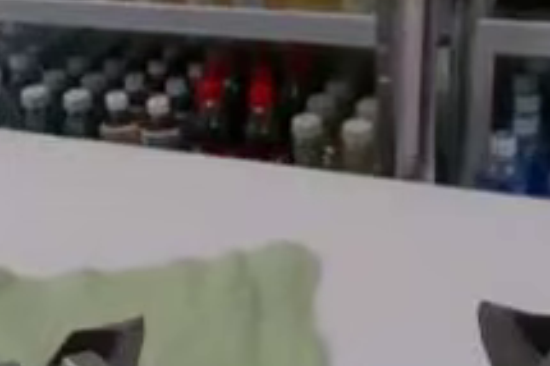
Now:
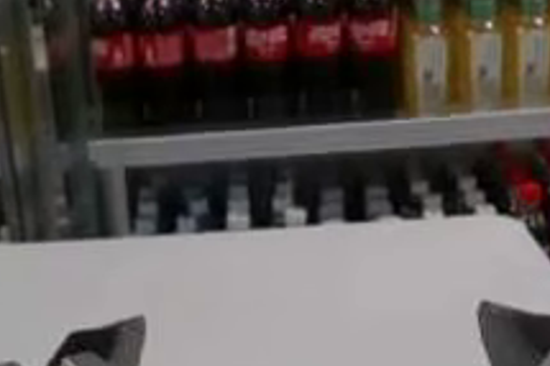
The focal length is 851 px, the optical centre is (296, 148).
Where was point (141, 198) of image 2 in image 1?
[517, 91]
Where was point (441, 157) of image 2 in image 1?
out of view
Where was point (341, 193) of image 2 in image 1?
out of view
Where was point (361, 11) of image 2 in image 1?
out of view
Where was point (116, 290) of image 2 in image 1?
out of view
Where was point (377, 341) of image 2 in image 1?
out of view
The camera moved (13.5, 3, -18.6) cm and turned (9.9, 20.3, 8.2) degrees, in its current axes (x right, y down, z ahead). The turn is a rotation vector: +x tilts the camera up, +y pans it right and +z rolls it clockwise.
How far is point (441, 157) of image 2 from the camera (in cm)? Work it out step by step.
Same point in image 1: out of view, so can't triangulate
Estimated depth: about 140.8 cm
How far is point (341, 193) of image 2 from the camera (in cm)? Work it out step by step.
Same point in image 1: out of view, so can't triangulate
Estimated depth: about 135.6 cm
